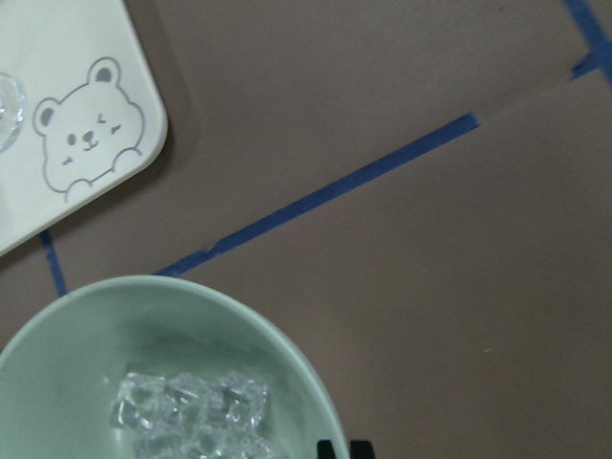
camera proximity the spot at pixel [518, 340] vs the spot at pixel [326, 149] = the spot at pixel [518, 340]
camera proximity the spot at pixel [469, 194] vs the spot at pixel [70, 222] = the spot at pixel [469, 194]
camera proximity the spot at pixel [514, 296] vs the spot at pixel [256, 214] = the spot at pixel [514, 296]
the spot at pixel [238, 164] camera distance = 308 mm
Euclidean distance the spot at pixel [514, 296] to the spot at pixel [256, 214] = 168 mm
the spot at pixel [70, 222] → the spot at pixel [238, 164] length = 153 mm
